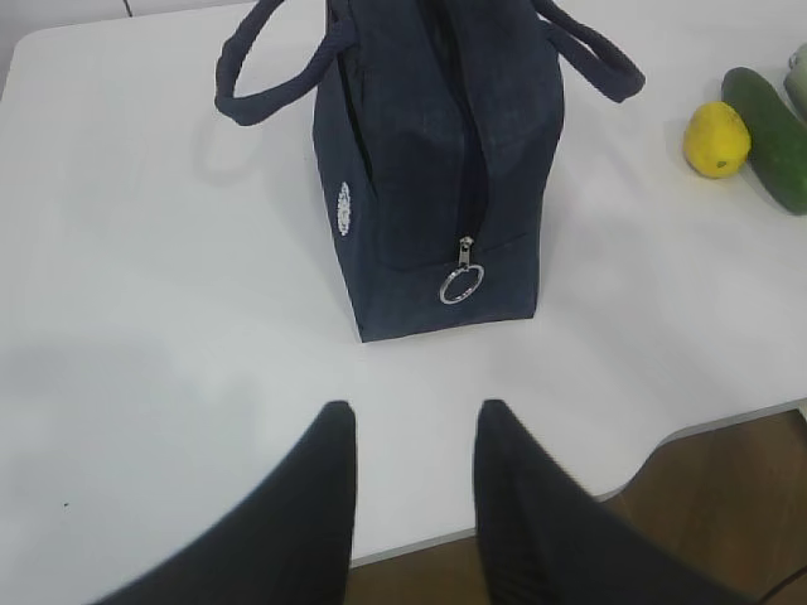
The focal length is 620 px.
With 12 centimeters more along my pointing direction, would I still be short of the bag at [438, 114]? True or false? True
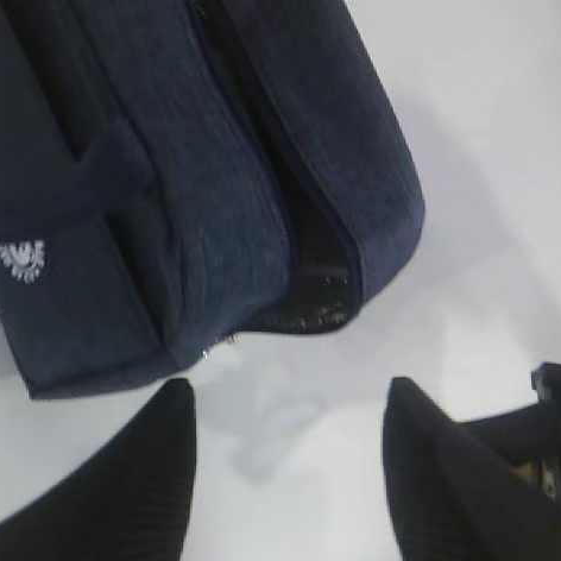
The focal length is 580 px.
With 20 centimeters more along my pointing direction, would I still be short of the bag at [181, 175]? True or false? False
